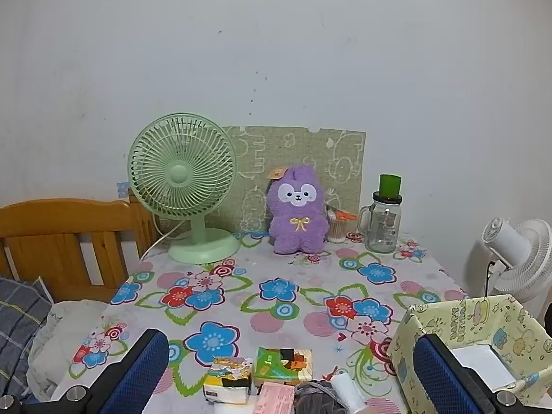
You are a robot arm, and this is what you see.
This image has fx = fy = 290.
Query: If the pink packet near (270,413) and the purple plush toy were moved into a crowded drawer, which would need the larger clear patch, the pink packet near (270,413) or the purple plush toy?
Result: the purple plush toy
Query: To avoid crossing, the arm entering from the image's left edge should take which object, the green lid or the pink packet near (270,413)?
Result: the pink packet
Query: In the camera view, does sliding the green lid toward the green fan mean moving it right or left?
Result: left
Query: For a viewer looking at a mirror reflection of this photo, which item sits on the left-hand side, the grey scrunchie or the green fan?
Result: the grey scrunchie
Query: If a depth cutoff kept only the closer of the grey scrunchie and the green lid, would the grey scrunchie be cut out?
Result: no
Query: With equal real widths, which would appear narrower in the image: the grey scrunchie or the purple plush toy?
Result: the purple plush toy
